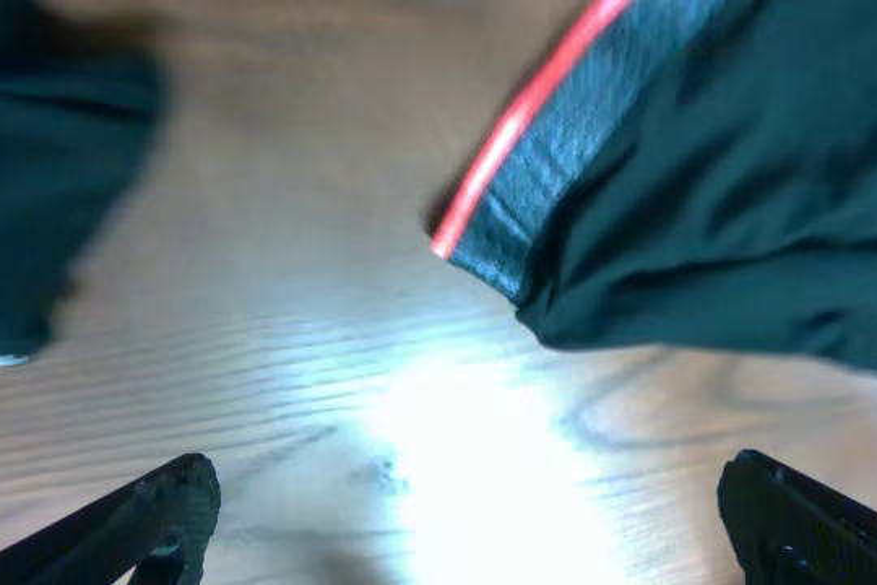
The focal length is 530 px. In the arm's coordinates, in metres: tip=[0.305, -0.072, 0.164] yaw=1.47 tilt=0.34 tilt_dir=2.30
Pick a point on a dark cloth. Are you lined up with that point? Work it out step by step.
Dark cloth: at (765, 221)
Going straight down, the gripper lands at: (387, 290)
Error right in the picture ~ 0.206 m
Error up in the picture ~ 0.033 m
Picture right, in the arm's axes = (cos(yaw), sin(yaw)) = (cos(1.47), sin(1.47)) = (0.101, 0.995)
Picture up, in the arm's axes = (-sin(yaw), cos(yaw)) = (-0.995, 0.101)
Move = error right * picture right + error up * picture up = 0.206 * (0.101, 0.995) + 0.033 * (-0.995, 0.101) = (-0.012, 0.208) m
New position = tip + move = (0.305, -0.072) + (-0.012, 0.208) = (0.293, 0.136) m
Length of the move = sqrt((-0.012)**2 + 0.208**2) = 0.208 m
Lined up (within 0.02 m)? 0.208 >= 0.02, so no
